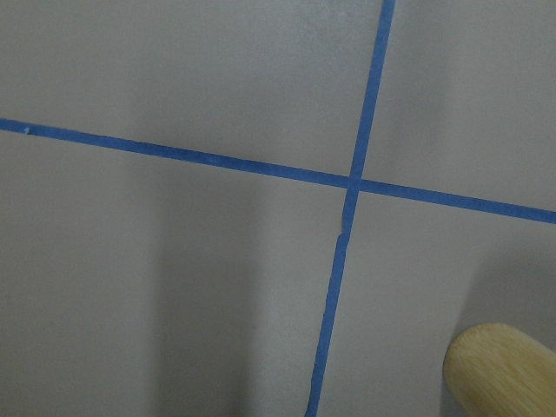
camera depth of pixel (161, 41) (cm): 34.2
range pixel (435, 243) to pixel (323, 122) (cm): 14.0
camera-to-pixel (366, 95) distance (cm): 33.5
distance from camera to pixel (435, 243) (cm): 34.1
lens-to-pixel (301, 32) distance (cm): 33.5
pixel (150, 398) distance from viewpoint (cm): 36.3
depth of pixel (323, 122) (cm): 33.9
